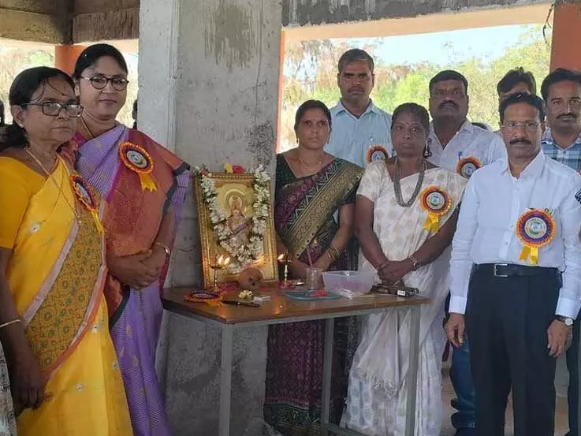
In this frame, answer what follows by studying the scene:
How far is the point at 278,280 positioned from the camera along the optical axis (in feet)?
13.3

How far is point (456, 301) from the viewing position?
380cm

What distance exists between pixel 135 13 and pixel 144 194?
773 centimetres

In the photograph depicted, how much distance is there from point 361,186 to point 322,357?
0.94m

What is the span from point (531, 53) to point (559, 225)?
1289 cm

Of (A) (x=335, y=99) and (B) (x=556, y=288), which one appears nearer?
(B) (x=556, y=288)

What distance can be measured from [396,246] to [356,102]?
4.56 ft

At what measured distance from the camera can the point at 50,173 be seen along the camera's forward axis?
8.95 ft

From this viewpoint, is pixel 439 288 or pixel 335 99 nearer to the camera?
pixel 439 288

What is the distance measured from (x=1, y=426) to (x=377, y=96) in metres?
16.0

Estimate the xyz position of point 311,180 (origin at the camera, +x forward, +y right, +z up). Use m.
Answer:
(4.30, 0.11, 0.19)

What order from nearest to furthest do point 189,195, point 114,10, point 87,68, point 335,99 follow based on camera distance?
1. point 87,68
2. point 189,195
3. point 114,10
4. point 335,99

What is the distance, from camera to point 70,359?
274 centimetres

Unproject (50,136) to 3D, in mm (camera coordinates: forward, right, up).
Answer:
(2736, -805, 274)

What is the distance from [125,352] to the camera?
3215mm

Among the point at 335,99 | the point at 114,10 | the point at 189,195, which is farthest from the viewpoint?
the point at 335,99

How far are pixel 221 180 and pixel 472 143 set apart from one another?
71.4 inches

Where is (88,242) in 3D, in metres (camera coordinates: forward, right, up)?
(2.81, -0.69, -0.08)

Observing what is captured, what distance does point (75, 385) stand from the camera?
8.99 feet

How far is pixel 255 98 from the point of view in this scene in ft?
13.4

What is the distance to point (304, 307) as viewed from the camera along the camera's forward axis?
346 cm

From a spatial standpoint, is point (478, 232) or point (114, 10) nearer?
point (478, 232)

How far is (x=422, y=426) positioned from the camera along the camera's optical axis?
4104 millimetres
